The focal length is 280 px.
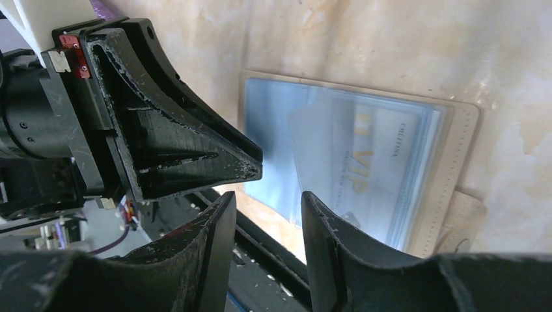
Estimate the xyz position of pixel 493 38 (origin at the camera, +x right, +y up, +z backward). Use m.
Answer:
(0.093, 0.051, -0.119)

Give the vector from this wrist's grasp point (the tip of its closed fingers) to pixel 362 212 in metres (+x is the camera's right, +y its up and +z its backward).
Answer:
(0.056, -0.012, -0.021)

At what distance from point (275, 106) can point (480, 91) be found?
12.1cm

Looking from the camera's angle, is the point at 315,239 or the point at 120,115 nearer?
the point at 315,239

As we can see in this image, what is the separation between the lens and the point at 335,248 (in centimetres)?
7.6

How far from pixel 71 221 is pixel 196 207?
620mm

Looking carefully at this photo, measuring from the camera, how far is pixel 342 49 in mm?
167

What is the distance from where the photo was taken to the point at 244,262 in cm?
26.9

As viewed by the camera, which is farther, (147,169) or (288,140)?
(288,140)

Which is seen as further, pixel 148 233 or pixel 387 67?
pixel 148 233

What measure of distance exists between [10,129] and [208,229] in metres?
0.138

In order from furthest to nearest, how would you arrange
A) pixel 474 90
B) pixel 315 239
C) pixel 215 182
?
pixel 215 182 > pixel 474 90 > pixel 315 239

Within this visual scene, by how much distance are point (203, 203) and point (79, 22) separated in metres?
0.209

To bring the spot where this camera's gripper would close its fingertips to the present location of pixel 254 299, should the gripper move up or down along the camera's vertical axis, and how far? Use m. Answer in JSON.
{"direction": "down", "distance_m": 0.114}

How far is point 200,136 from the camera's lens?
0.566ft

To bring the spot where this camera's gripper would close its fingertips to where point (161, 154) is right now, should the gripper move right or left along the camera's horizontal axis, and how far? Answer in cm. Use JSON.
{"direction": "left", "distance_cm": 6.7}

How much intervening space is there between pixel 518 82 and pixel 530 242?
0.069 meters

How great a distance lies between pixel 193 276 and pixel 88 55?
119mm

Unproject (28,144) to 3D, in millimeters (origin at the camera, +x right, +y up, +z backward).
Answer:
(-138, 7, -155)

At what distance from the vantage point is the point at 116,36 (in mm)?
132

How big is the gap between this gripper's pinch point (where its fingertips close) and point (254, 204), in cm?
10.0

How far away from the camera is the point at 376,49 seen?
15.3cm

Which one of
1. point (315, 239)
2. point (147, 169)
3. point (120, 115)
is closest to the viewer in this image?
point (315, 239)

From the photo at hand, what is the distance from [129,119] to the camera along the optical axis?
0.507 ft

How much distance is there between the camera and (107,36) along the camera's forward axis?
0.127 meters

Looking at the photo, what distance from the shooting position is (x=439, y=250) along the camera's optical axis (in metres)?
0.147

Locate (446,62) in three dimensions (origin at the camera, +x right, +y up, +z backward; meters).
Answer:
(0.080, 0.045, -0.132)
